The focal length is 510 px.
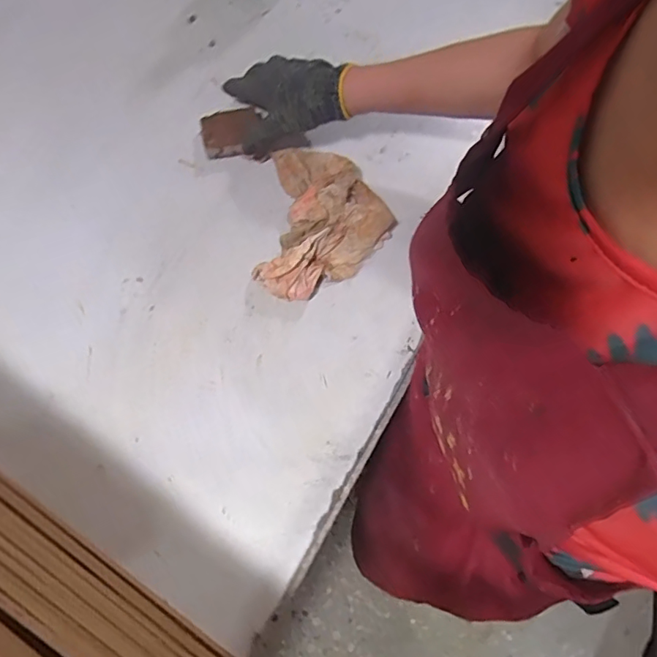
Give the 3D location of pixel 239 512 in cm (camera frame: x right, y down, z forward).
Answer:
(-8.6, 17.9, 49.1)

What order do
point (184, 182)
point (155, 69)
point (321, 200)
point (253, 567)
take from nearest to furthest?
point (253, 567) < point (321, 200) < point (184, 182) < point (155, 69)

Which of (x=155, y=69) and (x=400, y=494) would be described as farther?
(x=155, y=69)

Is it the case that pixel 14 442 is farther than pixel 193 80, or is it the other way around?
pixel 193 80

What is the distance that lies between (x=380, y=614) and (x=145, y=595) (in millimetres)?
941

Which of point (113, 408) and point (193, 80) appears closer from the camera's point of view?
point (113, 408)

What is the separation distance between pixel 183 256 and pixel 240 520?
0.292 meters

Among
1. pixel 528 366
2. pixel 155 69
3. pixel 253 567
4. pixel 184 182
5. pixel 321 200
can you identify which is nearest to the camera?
pixel 528 366

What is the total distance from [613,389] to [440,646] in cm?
127.8

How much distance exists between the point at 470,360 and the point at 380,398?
0.911ft

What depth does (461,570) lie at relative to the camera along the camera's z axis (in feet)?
1.551

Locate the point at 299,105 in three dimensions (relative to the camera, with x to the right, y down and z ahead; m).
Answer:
(-0.030, -0.233, 0.529)

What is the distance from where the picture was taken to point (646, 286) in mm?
177

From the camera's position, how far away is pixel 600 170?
0.651 feet

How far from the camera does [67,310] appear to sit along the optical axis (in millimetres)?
544

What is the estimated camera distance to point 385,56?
2.287 feet

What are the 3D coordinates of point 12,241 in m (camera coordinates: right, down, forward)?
(-0.360, -0.099, 0.576)

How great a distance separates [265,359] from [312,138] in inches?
10.95

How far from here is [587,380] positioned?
193 millimetres

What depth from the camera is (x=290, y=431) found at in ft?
1.680

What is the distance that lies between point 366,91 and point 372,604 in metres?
1.166

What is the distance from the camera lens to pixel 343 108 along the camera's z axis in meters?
0.525

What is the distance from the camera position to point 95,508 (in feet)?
1.567
